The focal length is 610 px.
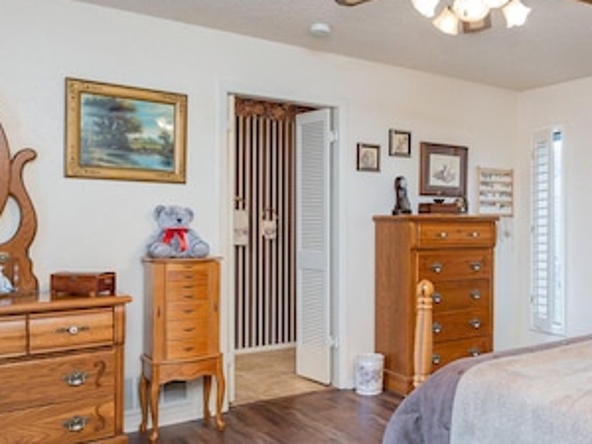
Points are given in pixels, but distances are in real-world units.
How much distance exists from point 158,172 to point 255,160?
8.34 feet

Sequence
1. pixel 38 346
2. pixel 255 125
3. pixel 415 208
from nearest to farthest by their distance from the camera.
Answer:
pixel 38 346
pixel 415 208
pixel 255 125

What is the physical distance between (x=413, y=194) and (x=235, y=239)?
2.09 meters

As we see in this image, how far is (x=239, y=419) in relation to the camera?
4.08m

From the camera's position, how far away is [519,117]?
5519 mm

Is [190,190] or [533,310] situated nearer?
[190,190]

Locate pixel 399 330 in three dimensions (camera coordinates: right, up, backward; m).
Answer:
(0.78, -0.81, -4.48)

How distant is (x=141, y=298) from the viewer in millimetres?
4019

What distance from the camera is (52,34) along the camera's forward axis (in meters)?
3.83

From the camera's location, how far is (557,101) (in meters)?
5.11

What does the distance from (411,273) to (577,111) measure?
211 cm

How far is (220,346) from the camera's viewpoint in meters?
4.02

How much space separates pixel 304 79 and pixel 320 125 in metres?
0.41

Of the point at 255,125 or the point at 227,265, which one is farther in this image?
the point at 255,125

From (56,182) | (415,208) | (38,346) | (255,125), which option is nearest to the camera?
(38,346)

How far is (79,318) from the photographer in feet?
10.9

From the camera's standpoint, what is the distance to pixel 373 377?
14.7 feet

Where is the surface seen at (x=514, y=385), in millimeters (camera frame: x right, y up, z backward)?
(742, -561, -1983)

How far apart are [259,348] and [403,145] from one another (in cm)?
276

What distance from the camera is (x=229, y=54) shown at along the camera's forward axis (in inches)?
169

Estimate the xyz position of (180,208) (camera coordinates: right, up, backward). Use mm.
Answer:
(-692, 82, -4081)

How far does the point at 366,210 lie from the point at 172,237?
1531 millimetres
